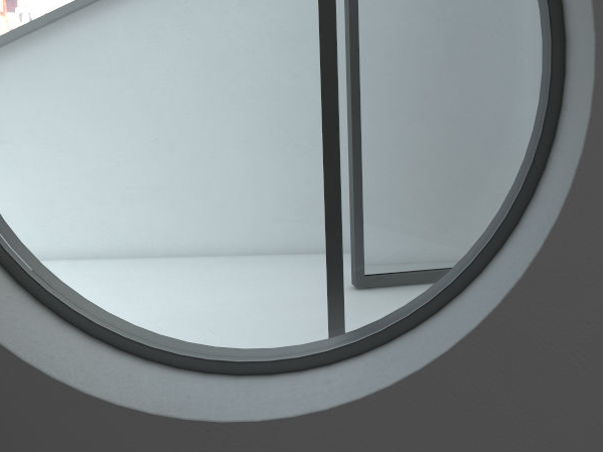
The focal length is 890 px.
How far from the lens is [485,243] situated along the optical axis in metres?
2.06

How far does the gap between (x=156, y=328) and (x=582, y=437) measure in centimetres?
1932

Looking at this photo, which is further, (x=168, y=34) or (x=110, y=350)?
(x=168, y=34)

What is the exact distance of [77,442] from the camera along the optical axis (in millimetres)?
1922

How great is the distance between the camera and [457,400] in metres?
1.85

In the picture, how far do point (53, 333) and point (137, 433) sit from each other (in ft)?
1.07

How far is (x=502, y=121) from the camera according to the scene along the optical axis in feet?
156

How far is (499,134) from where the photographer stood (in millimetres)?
47584

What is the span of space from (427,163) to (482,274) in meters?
46.9

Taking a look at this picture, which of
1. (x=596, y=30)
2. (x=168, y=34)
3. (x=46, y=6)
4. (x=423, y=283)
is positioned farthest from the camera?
(x=423, y=283)

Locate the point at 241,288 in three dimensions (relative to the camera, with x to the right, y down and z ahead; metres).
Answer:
(-1.43, 1.49, 21.50)

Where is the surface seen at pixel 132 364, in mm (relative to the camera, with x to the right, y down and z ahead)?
(-388, 320, 2103)

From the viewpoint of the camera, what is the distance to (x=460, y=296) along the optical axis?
6.73ft

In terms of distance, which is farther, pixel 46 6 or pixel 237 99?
pixel 46 6

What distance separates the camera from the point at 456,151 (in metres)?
48.1

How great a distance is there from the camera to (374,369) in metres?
1.98

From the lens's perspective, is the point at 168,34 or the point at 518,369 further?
the point at 168,34

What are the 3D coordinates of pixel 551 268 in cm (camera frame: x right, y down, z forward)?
(51, 9, 179)

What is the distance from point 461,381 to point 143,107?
20.8m

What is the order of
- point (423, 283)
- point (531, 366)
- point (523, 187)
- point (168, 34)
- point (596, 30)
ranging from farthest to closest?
point (423, 283) > point (168, 34) > point (523, 187) > point (531, 366) > point (596, 30)

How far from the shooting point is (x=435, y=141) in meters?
48.2

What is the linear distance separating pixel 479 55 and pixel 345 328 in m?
18.3

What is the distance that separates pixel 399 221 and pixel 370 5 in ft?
38.6
